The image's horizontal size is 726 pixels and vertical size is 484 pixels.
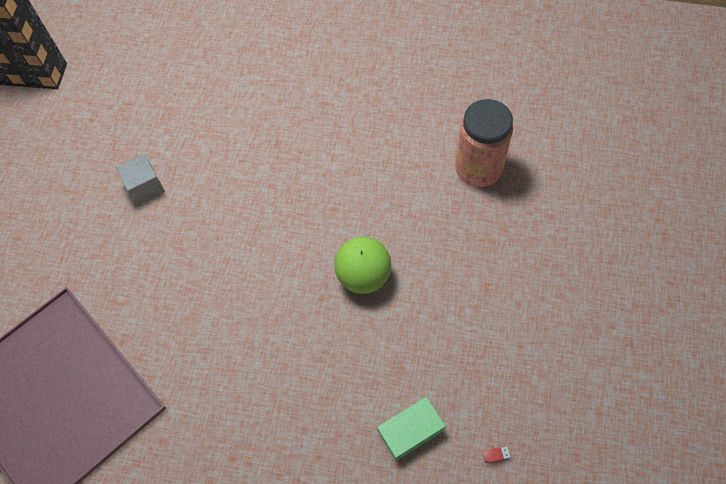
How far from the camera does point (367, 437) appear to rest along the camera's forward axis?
3.232 feet

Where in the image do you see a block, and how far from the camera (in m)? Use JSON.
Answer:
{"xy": [411, 428], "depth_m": 0.963}

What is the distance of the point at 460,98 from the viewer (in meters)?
1.211

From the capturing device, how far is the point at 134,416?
1.005 metres

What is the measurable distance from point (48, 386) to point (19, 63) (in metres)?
0.522

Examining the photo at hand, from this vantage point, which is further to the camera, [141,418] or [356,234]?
[356,234]

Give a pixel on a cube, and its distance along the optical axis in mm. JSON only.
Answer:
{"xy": [140, 179], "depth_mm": 1113}

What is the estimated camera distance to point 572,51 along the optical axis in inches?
48.96

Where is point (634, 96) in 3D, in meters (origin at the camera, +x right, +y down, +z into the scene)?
(0.432, -0.232, 1.201)

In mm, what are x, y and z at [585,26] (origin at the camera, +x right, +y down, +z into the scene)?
(374, -362, 1265)

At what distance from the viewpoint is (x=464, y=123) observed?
1036mm

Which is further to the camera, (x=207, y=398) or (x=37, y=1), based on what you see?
(x=37, y=1)

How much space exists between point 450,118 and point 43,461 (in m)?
0.767

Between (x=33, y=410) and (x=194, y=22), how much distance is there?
688 mm

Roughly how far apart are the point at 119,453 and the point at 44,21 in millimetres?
775

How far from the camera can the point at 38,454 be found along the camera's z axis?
0.988 m

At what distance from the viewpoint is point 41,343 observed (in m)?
1.054

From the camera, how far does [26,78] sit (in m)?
1.230

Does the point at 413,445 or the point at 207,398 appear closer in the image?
the point at 413,445
